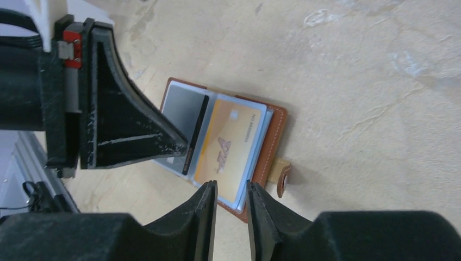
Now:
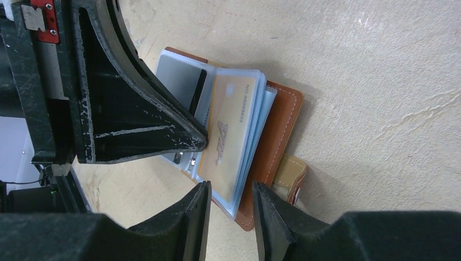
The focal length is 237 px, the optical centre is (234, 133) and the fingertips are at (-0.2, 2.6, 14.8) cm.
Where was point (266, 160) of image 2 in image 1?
[259, 163]
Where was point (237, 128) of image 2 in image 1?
[241, 145]
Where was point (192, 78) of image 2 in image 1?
[197, 102]
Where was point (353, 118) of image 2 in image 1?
[322, 127]
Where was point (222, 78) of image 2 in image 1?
[224, 102]
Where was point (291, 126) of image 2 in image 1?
[279, 135]
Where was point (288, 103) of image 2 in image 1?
[276, 116]
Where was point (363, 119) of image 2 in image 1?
[329, 127]
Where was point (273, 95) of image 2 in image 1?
[270, 115]
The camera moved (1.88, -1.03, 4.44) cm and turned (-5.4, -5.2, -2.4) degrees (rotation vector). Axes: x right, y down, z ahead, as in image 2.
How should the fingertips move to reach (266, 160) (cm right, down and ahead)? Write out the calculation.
Same point in image 1: (259, 163)
Lens distortion: small
Without the rotation = (259, 163) rotated by (5.4, 5.2, 2.4) degrees = (280, 142)
Shift in y = 142 - 160 = -18 px
Pixels from centre = 142 - 133 = 9 px
Depth = (focal length * move down - pixels from centre * move ahead) / shift = (237 * (-1.03) - 9 * 4.44) / (-18) = (-244.11 - 39.96) / (-18) = -284.07 / (-18) = 15.8 cm
Right of the camera = (x - centre x) * depth / focal length = (266 - 234) * 15.8 / 237 = 2.1 cm
Down from the camera = (y - centre y) * depth / focal length = (160 - 133) * 15.8 / 237 = 1.8 cm
From the fingertips = (right, down, depth) - fingertips = (2.1, 1.8, 15.8) - (-0.2, 2.6, 14.8) = (2.3, -0.8, 1.0) cm
Between the fingers? maybe
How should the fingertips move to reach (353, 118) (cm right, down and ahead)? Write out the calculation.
Same point in image 1: (322, 127)
Lens distortion: small
Without the rotation = (322, 127) rotated by (5.4, 5.2, 2.4) degrees = (349, 108)
Shift in y = 108 - 118 = -10 px
Pixels from centre = 108 - 133 = -25 px
Depth = (focal length * move down - pixels from centre * move ahead) / shift = (237 * (-1.03) - (-25) * 4.44) / (-10) = (-244.11 - (-111)) / (-10) = -133.11 / (-10) = 13.3 cm
Right of the camera = (x - centre x) * depth / focal length = (353 - 234) * 13.3 / 237 = 6.7 cm
Down from the camera = (y - centre y) * depth / focal length = (118 - 133) * 13.3 / 237 = -0.8 cm
From the fingertips = (right, down, depth) - fingertips = (6.7, -0.8, 13.3) - (-0.2, 2.6, 14.8) = (6.9, -3.4, -1.5) cm
Between the fingers? no
